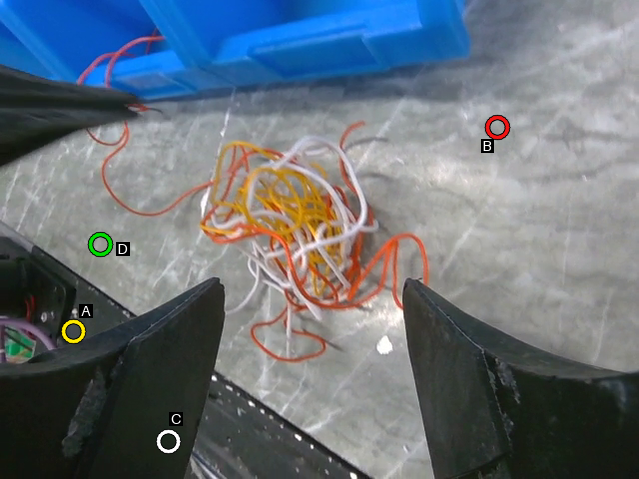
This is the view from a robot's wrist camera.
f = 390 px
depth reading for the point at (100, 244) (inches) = 15.1
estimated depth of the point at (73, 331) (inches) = 15.5
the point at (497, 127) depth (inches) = 7.7
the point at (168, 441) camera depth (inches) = 3.8
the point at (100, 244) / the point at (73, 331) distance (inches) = 3.7
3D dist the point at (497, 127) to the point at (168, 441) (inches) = 7.5
